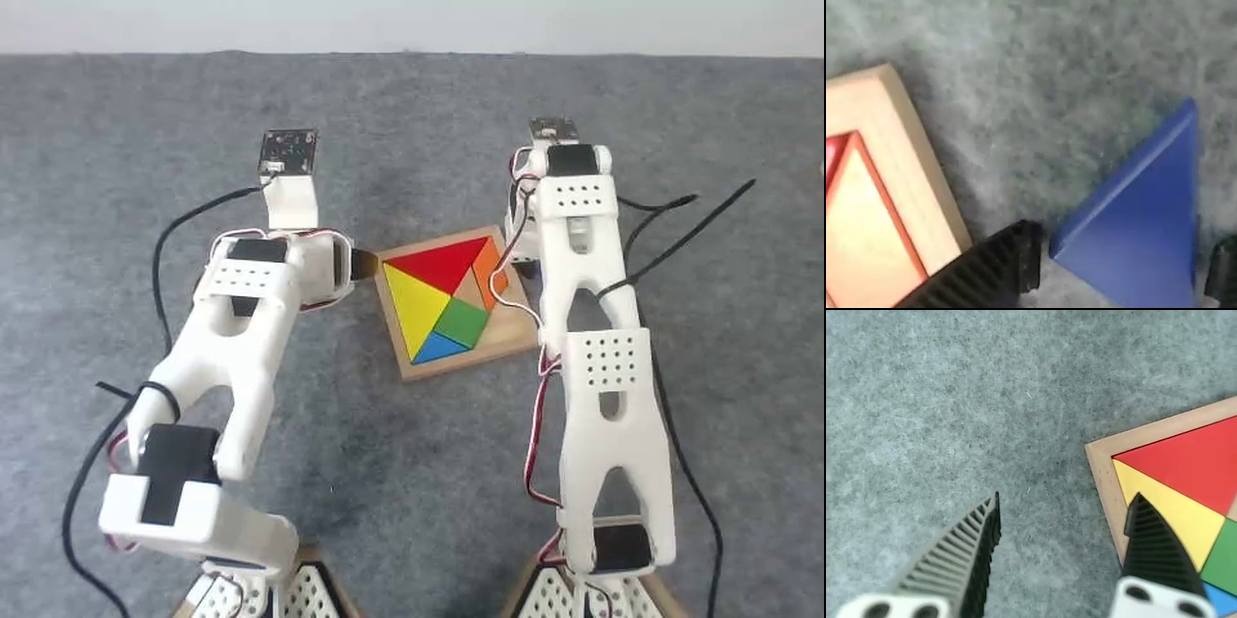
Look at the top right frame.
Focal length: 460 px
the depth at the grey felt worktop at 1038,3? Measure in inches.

4.2 inches

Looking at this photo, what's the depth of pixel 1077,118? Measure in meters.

0.118 meters

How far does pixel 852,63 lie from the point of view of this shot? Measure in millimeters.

123 millimeters

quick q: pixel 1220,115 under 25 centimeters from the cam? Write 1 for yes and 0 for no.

1

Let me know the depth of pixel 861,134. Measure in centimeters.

12.0 centimeters

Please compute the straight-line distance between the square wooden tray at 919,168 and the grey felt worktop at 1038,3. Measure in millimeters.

52 millimeters

